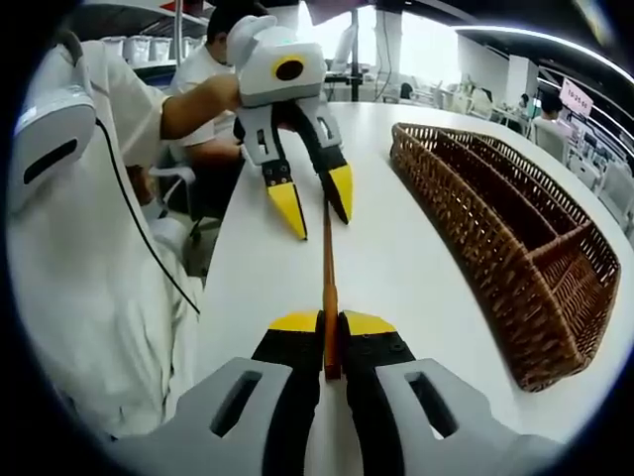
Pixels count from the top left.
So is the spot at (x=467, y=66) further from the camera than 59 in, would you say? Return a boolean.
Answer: True
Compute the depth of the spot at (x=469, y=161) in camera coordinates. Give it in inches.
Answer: 8.6 in
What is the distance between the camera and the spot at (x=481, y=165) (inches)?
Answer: 7.8 in
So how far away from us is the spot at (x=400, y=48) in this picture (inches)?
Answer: 106.6 in
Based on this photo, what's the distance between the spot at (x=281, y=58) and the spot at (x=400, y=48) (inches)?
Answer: 167.9 in
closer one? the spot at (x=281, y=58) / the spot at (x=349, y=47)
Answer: The spot at (x=281, y=58)
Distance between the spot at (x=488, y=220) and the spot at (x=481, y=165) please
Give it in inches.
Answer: 5.0 in
